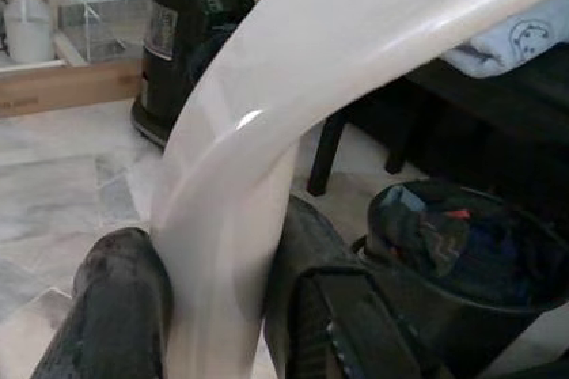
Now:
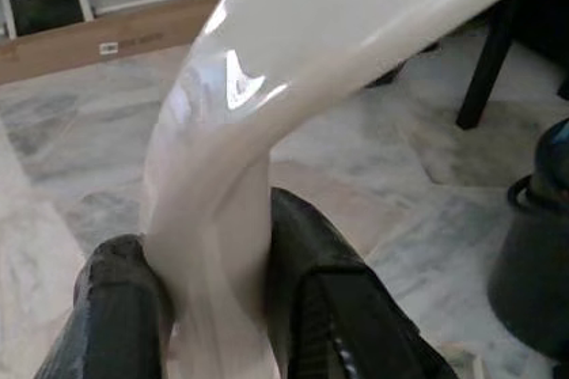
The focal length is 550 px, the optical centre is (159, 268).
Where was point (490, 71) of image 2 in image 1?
[331, 146]
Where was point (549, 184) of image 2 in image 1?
[380, 242]
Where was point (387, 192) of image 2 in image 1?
hidden
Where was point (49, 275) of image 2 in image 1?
out of view
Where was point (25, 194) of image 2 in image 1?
out of view
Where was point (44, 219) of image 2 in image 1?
out of view
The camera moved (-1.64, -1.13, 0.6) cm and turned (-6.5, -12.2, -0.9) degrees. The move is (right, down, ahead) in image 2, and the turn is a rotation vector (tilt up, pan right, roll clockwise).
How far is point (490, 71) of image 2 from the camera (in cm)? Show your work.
Match in image 1: (331, 146)
Lens distortion: small
With the camera's turn undone = (331, 146) rotated by (6.5, 12.2, 0.9) degrees = (483, 67)
Disparity in x = 483 - 490 = -7 px, too small to triangulate
Depth by eye ≈ 115.3 cm
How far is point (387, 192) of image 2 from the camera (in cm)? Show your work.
Match in image 1: hidden, so can't triangulate
Depth by eye ≈ 114.4 cm
